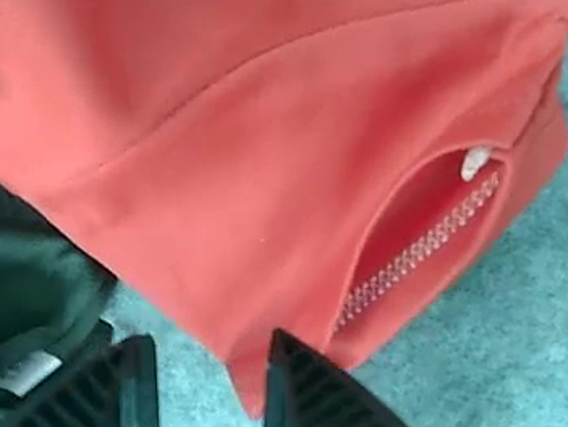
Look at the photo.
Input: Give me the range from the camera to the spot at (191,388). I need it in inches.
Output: 9 inches
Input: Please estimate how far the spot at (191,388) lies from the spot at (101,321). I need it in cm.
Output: 4 centimetres
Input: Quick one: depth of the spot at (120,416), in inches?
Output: 4 inches
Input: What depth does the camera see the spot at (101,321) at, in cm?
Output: 19 centimetres
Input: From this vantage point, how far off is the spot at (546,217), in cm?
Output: 21 centimetres
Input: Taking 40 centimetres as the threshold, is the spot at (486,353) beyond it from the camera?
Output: no
